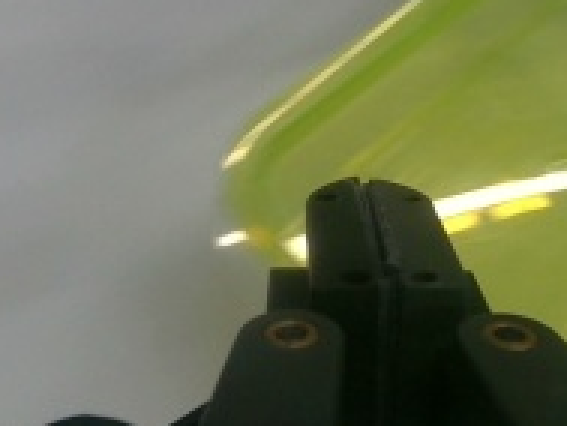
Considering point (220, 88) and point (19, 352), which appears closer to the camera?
point (19, 352)

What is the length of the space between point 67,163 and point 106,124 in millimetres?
16

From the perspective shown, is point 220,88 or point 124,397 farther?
point 220,88

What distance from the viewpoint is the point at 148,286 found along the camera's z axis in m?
0.17

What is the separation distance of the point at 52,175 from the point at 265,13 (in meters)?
0.08

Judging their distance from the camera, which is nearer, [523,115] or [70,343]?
[70,343]

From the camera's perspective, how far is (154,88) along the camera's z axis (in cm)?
19.6

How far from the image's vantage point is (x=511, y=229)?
7.97 inches

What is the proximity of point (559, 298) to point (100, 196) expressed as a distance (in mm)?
140

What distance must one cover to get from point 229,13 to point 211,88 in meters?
0.03

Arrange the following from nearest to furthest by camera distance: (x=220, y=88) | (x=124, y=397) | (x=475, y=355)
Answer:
(x=475, y=355) → (x=124, y=397) → (x=220, y=88)

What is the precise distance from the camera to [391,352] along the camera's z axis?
0.08m

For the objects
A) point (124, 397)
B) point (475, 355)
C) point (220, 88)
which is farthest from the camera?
point (220, 88)

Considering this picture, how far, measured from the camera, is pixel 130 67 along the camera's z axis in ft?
0.65

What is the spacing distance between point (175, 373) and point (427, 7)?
5.77 inches

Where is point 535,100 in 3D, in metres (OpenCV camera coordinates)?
(0.087, -0.039, 0.222)

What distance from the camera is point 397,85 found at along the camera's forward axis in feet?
0.70

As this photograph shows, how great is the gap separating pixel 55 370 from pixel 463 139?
0.14 m

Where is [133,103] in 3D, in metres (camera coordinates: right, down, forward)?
(-0.043, -0.031, 0.193)

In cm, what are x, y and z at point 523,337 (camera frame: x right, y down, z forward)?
(2.9, 1.5, 7.8)

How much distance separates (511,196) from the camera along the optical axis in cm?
20.7

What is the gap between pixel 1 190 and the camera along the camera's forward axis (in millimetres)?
176

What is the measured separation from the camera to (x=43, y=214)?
17.6 cm
